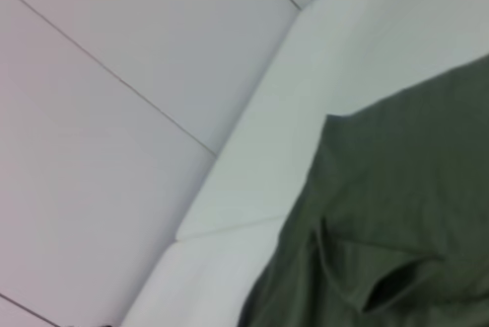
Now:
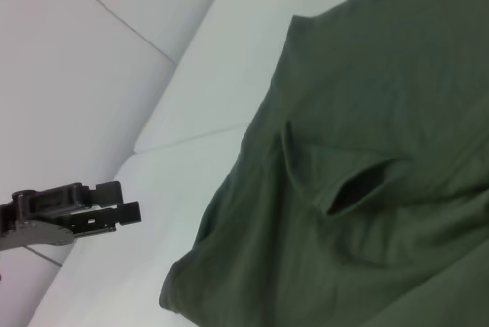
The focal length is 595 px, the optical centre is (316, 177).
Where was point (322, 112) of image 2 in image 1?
[355, 208]
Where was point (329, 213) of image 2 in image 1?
[364, 311]
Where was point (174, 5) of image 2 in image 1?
[215, 101]
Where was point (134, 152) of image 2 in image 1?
[176, 240]
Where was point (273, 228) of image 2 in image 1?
[310, 322]
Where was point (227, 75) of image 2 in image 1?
[264, 168]
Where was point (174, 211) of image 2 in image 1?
[214, 301]
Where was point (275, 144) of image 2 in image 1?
[311, 238]
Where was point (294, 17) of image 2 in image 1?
[328, 116]
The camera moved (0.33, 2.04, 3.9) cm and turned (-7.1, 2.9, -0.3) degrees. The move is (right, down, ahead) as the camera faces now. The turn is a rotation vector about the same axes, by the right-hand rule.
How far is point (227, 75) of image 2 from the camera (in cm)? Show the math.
Match in image 1: (264, 168)
Lens distortion: small
Corrected for the turn = (264, 168) rotated by (7.1, -2.9, 0.3) degrees = (233, 93)
Shift in y = 93 - 75 = 18 px
Pixels from centre = 93 - 177 = -84 px
Depth = (focal length * move down - pixels from centre * move ahead) / shift = (595 * 2.04 - (-84) * 3.9) / 18 = (1213.8 - (-327.6)) / 18 = 1541.4 / 18 = 85.6 cm
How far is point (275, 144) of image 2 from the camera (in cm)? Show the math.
Match in image 1: (311, 238)
Lens distortion: small
Corrected for the turn = (311, 238) rotated by (7.1, -2.9, 0.3) degrees = (281, 164)
Shift in y = 164 - 144 = 20 px
Pixels from centre = 164 - 177 = -13 px
Depth = (focal length * move down - pixels from centre * move ahead) / shift = (595 * 2.04 - (-13) * 3.9) / 20 = (1213.8 - (-50.7)) / 20 = 1264.5 / 20 = 63.2 cm
